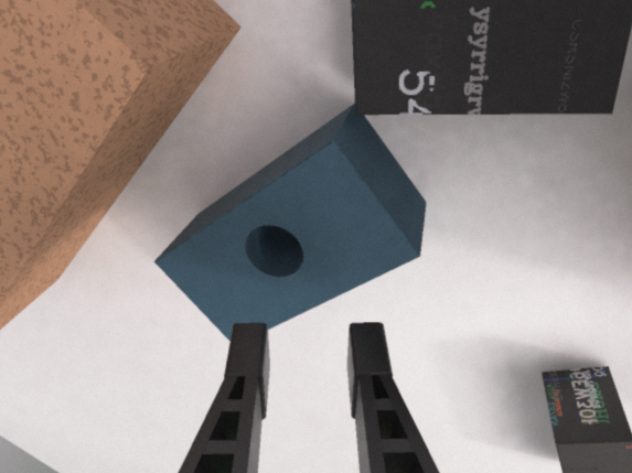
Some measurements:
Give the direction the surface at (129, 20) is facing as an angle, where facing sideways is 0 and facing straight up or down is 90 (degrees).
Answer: 0°
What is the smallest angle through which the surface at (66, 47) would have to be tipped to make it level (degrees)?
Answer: 0°
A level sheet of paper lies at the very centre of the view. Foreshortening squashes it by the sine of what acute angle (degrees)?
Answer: 56°
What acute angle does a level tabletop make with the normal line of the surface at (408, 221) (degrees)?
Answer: 0°
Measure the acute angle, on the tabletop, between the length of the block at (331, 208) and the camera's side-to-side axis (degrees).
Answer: 39°
